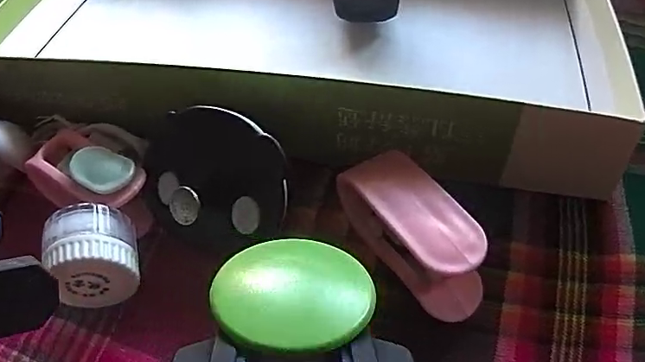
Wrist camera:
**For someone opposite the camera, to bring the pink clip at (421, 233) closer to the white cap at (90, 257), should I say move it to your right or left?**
Right.

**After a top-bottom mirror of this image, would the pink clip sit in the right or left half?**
Right.

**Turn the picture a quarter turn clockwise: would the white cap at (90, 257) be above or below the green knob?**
Above.

